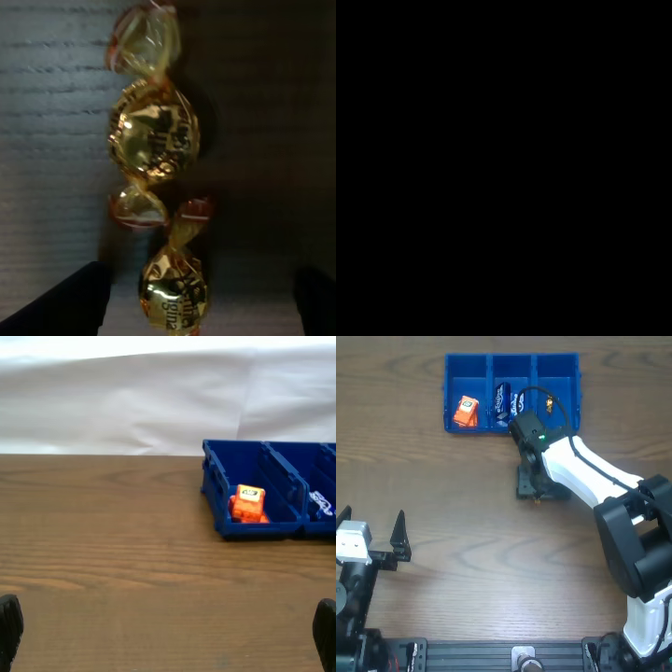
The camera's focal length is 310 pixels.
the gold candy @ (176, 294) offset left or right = Left by 8 millimeters
